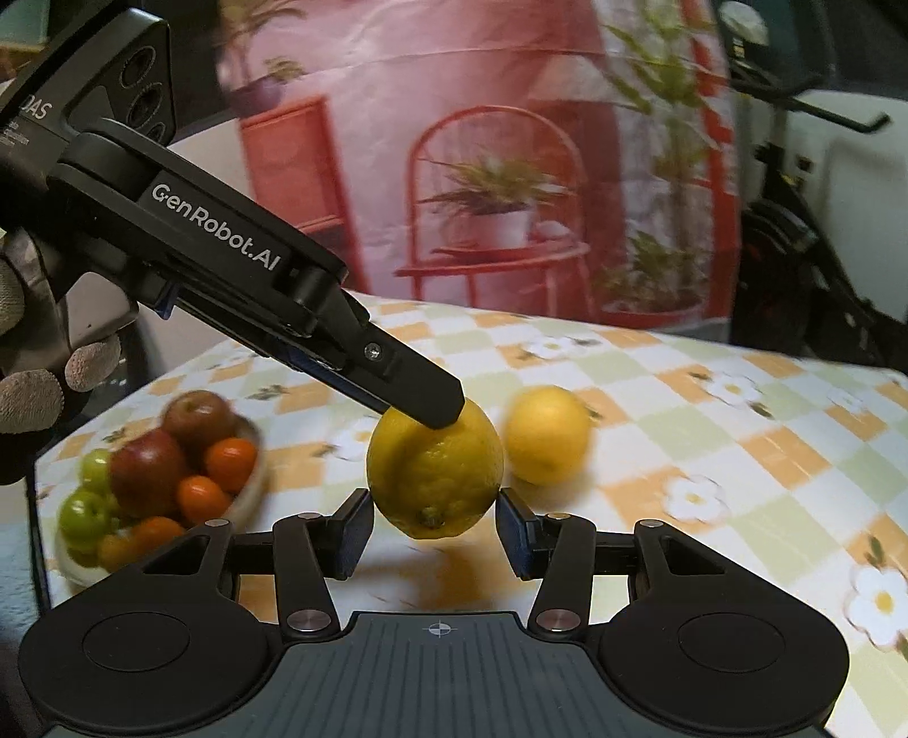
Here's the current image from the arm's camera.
The lemon at (x=433, y=482) sits 13.0 centimeters from the camera.
The distance from the beige plate at (x=244, y=506) to the lemon at (x=433, y=482) is 16.0 centimeters.
The breadth of the lemon at (x=433, y=482) is about 4.5 centimeters.
distance from the red apple at (x=149, y=467) to the green apple at (x=83, y=519) is roughly 7.6 centimeters
